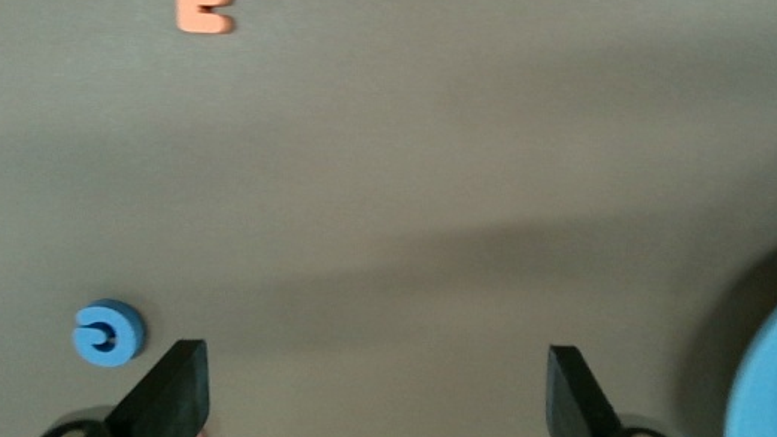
width (the loose blue letter) = 1.4 in
